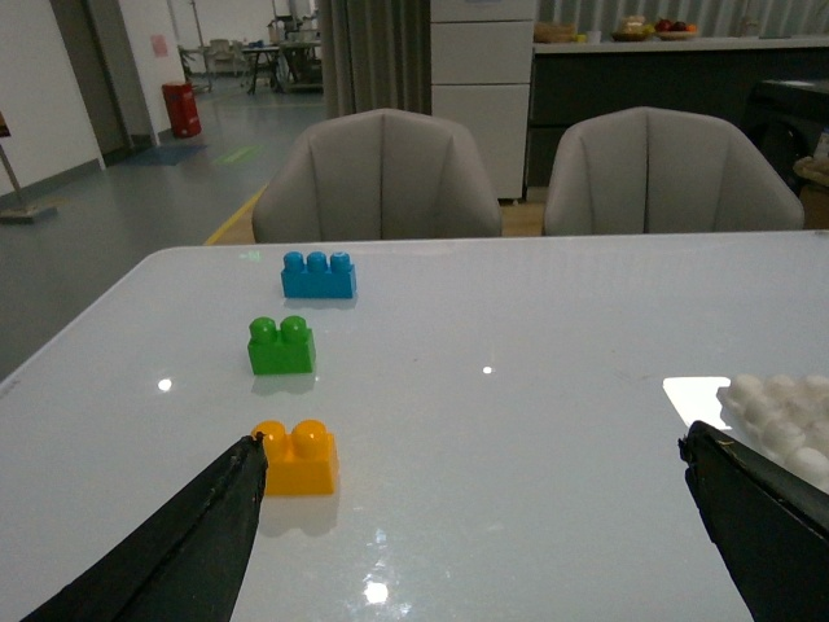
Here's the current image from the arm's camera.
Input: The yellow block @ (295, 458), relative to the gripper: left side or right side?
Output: Horizontally, the yellow block @ (295, 458) is offset from the gripper to the left.
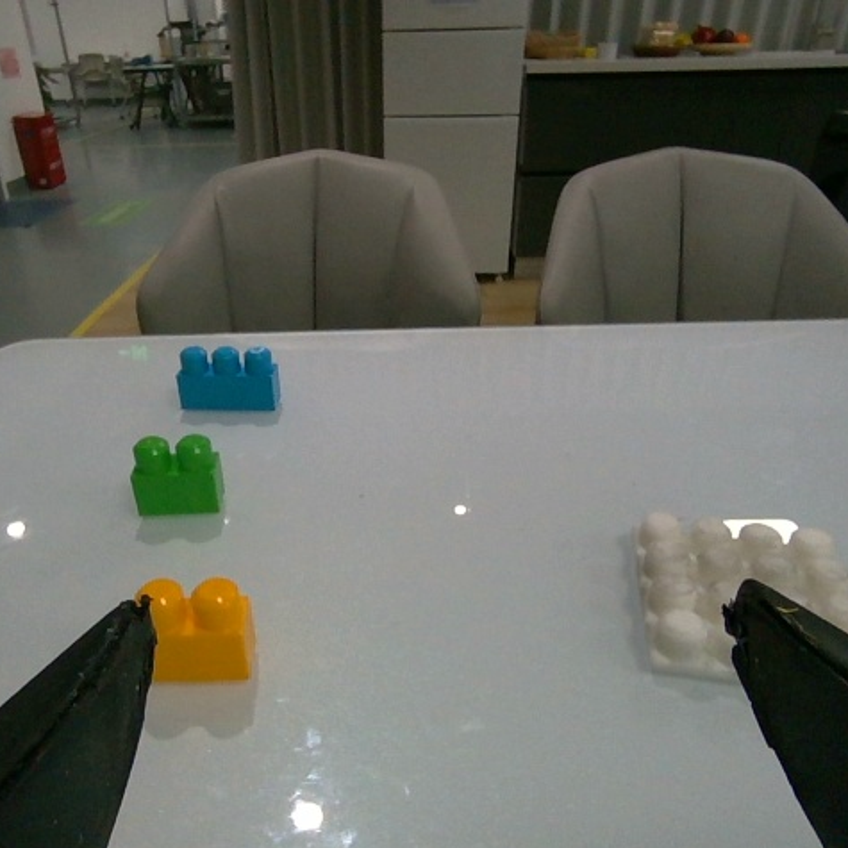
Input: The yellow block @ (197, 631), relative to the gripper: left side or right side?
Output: Horizontally, the yellow block @ (197, 631) is offset from the gripper to the left.
